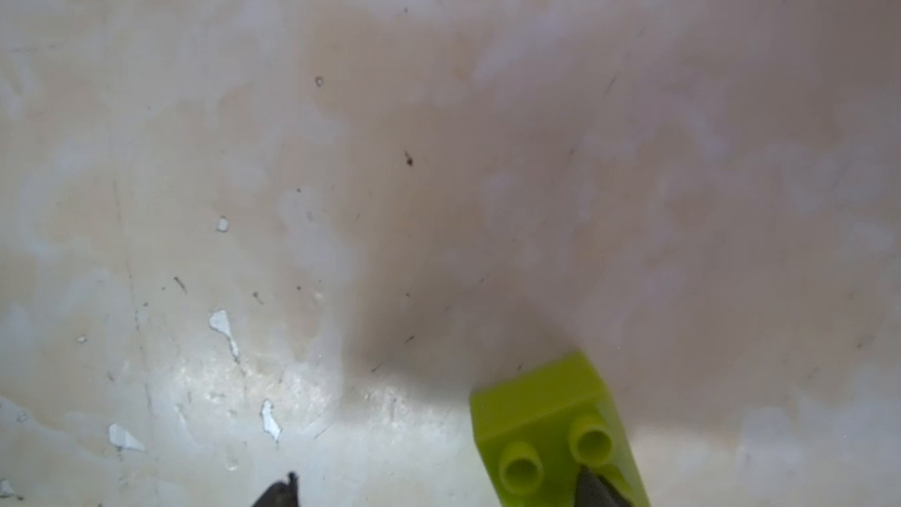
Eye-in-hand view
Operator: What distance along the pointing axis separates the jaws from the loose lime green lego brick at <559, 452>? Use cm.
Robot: 0.9 centimeters
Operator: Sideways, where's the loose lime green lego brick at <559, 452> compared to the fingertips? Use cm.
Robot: right by 2.7 centimeters
